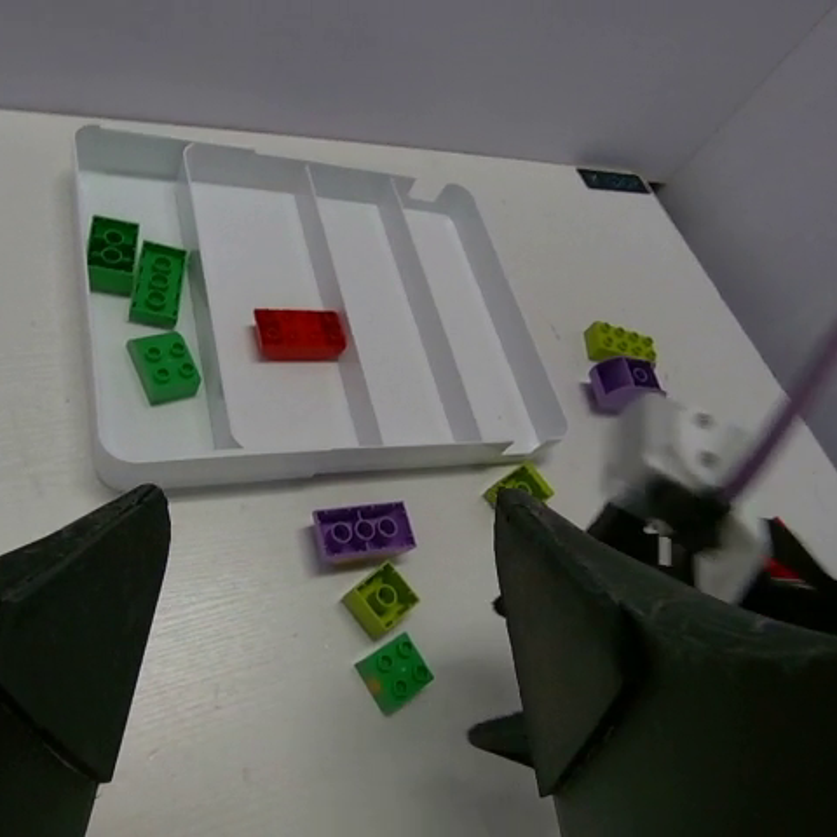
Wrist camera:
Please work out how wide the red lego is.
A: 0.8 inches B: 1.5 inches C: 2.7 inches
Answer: B
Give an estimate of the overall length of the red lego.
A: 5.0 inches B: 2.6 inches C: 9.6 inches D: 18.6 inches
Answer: B
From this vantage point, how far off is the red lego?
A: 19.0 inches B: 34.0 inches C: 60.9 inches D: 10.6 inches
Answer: A
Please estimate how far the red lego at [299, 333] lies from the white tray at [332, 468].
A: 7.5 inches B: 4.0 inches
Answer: B
